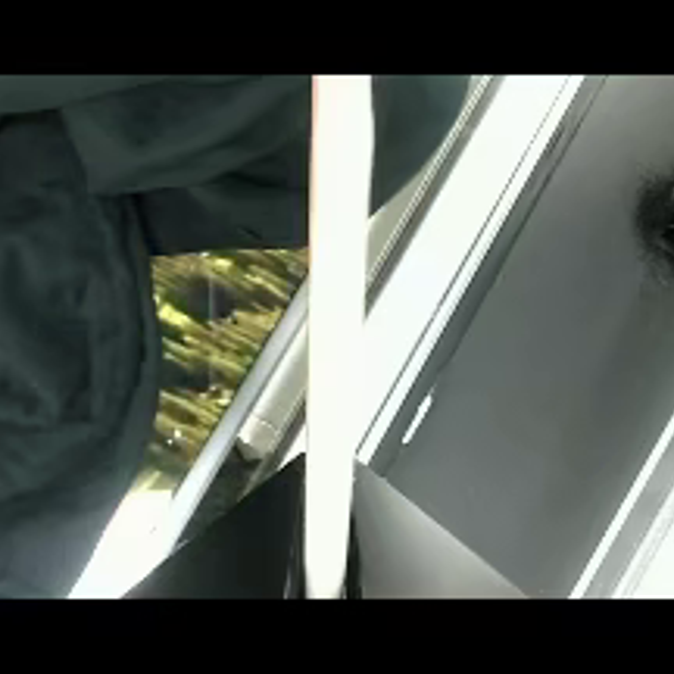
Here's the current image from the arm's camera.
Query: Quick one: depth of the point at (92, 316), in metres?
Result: Approx. 0.345 m.
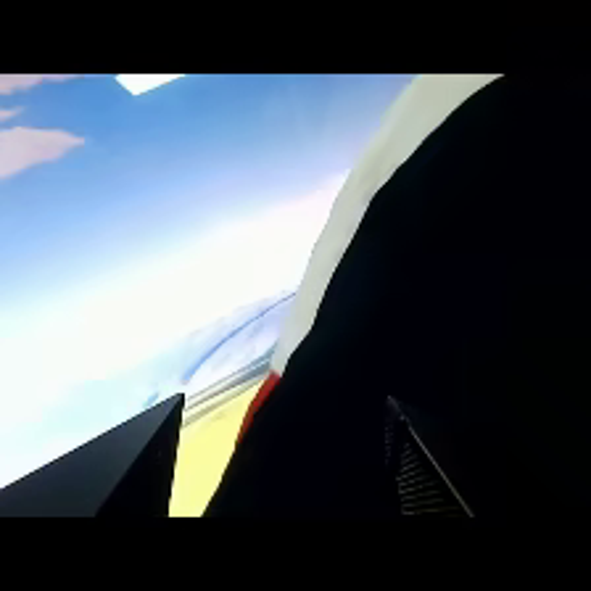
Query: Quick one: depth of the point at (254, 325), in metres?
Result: Approx. 0.666 m.
